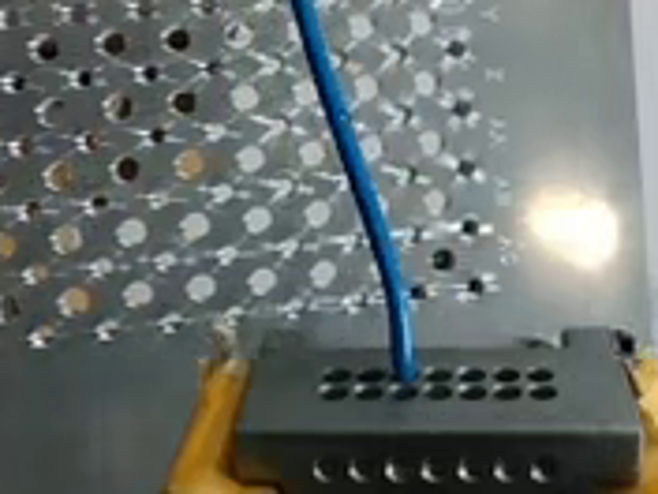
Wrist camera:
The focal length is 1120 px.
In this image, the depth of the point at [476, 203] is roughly 374 millimetres.
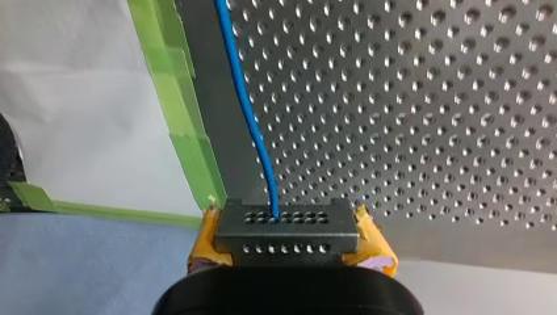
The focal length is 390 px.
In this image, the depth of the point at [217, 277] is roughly 84 millimetres.
